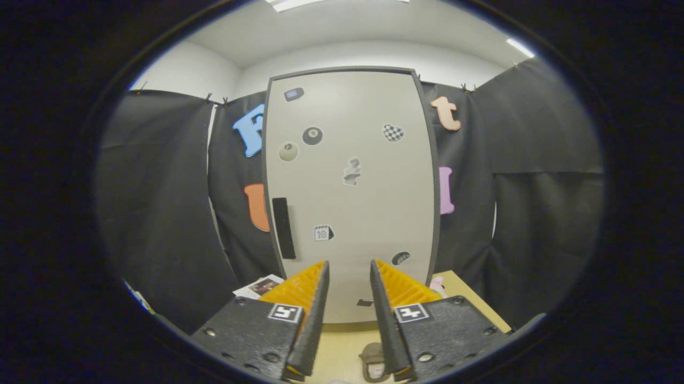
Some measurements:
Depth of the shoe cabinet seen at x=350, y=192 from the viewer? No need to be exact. Roughly 12 in
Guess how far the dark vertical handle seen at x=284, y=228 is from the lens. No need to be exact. Roughly 12 in
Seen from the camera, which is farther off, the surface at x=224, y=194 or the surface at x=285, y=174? The surface at x=224, y=194
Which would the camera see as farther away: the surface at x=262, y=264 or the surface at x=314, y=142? The surface at x=262, y=264
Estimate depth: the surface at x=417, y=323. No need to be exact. Roughly 2 in
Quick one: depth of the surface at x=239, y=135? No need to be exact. Roughly 32 in
